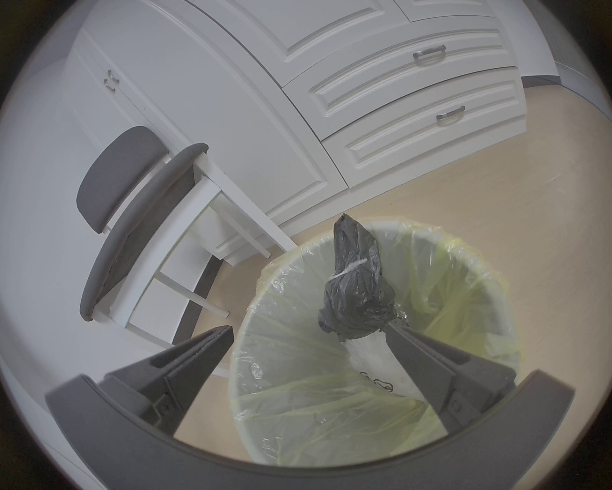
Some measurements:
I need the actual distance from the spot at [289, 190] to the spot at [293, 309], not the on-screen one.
456 mm.

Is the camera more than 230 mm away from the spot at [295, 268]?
No.

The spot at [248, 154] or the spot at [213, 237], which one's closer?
The spot at [248, 154].

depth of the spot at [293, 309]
193 mm.

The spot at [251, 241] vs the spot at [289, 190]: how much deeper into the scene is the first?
122 mm.

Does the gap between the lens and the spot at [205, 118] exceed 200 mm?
Yes.

